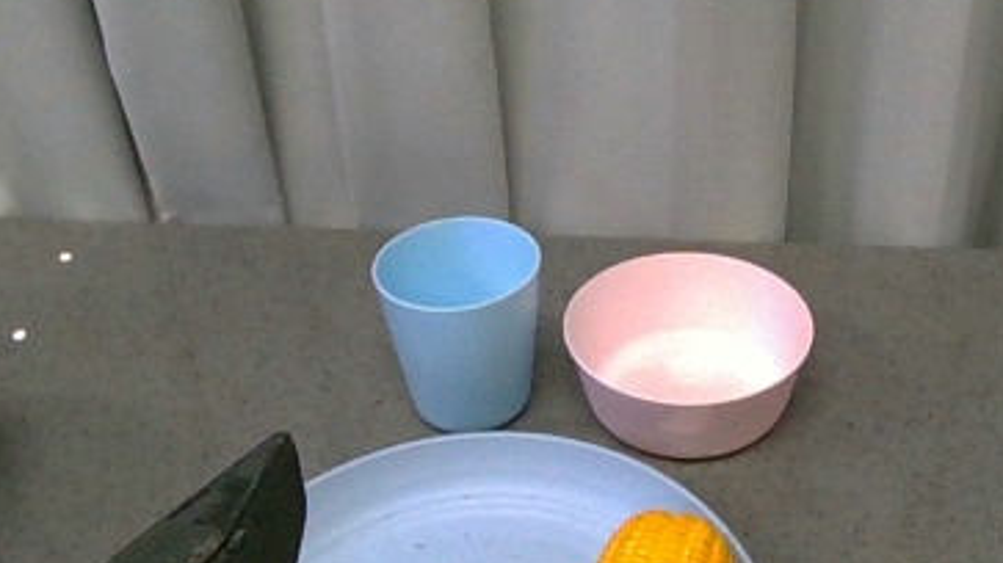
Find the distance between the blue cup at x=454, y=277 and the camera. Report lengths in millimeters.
I'd say 548 millimeters.
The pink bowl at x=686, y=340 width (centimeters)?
It measures about 11.4 centimeters.
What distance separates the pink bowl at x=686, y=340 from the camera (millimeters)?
Estimated at 585 millimeters.
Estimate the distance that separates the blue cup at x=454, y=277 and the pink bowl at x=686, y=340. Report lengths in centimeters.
Estimated: 12.8 centimeters.
